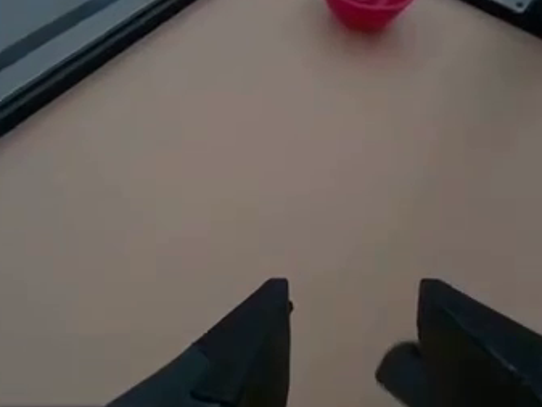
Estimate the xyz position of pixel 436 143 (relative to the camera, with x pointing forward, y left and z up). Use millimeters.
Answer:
(536, -175, 62)

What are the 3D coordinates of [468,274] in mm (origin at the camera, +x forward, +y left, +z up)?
(447, -176, -63)

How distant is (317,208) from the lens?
1.564ft

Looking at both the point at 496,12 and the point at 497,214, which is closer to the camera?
the point at 497,214

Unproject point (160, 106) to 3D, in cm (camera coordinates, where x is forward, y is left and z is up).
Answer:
(53.6, 11.0, 9.7)

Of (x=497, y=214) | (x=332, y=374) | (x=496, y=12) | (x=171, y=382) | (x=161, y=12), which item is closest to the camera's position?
(x=171, y=382)

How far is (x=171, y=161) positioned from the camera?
0.496 metres

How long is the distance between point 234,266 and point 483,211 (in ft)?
0.806

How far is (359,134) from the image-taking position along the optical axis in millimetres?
535

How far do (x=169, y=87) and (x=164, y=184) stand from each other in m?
0.125

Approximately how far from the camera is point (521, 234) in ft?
1.564

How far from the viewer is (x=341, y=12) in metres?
0.607

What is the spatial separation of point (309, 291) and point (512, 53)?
1.413 ft

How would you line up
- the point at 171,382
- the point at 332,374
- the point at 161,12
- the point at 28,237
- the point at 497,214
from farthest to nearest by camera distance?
the point at 161,12, the point at 497,214, the point at 28,237, the point at 332,374, the point at 171,382

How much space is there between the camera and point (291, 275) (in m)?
0.435

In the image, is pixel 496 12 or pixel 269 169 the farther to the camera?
pixel 496 12

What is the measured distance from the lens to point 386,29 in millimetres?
641

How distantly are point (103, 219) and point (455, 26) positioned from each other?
0.495m

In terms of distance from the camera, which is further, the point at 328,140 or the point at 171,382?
the point at 328,140

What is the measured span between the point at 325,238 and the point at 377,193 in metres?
0.074

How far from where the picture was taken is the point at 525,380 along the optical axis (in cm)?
6.2

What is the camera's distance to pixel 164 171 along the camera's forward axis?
489 mm

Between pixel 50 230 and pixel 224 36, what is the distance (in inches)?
11.75
